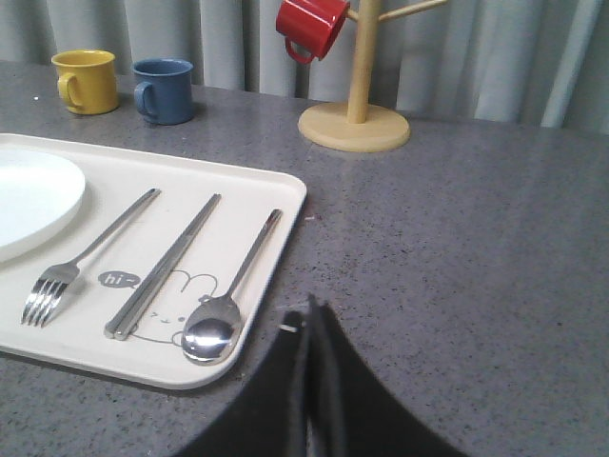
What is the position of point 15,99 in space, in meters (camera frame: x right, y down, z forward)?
(-0.397, -0.164, 0.657)

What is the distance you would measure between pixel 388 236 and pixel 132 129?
1.181 feet

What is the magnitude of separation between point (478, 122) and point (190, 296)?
0.501 metres

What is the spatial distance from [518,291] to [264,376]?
0.337 metres

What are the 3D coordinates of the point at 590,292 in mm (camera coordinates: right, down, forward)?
(227, 59, 372)

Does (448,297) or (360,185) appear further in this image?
(360,185)

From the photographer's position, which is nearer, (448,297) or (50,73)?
(448,297)

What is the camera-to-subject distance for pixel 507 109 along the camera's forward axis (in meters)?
0.670

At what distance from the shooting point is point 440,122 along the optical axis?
2.183 ft

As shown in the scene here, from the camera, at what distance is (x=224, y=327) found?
310 millimetres

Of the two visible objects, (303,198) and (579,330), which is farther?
(303,198)

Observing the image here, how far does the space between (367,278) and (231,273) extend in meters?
0.108

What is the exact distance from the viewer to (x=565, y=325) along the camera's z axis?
13.41 inches

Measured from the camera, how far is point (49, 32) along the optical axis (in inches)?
31.00

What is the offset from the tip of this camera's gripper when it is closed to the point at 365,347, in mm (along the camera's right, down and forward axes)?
(40, 55, 198)

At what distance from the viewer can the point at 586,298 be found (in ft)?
1.202

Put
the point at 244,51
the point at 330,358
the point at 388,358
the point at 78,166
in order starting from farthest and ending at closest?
the point at 244,51 > the point at 78,166 > the point at 388,358 > the point at 330,358

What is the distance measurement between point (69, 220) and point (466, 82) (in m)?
0.549

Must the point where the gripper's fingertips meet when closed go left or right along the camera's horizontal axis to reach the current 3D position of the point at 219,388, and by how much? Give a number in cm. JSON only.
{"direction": "left", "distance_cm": 5.3}

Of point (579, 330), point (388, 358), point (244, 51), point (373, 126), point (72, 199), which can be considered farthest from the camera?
point (244, 51)

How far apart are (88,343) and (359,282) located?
196mm

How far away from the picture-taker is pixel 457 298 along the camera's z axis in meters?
0.359

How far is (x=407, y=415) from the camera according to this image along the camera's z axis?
0.233ft

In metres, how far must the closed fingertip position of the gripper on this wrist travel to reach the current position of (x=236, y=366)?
0.198

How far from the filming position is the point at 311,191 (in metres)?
0.485

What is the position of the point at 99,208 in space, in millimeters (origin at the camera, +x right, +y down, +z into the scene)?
(-188, -9, 437)

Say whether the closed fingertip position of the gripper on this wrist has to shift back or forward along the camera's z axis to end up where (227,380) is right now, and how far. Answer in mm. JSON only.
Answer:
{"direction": "forward", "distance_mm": 174}
